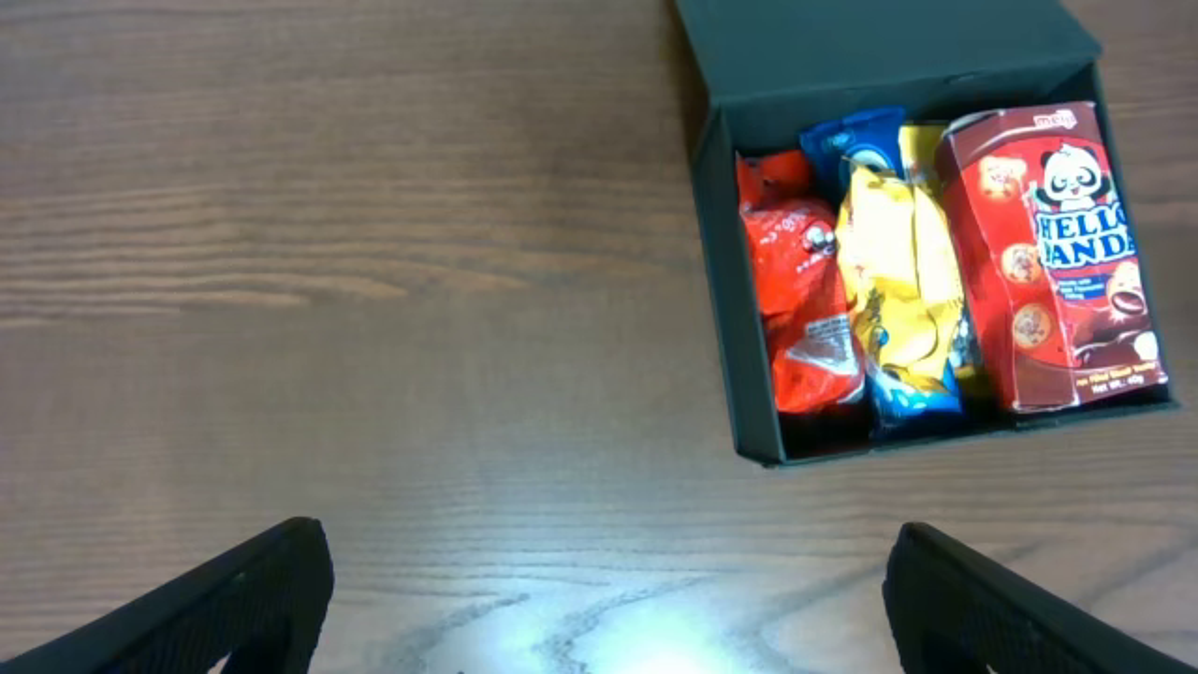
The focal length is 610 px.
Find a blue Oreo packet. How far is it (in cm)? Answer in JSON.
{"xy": [847, 141], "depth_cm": 32.5}
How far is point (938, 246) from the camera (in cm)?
27.7
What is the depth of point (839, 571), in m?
0.356
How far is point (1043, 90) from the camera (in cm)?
32.9
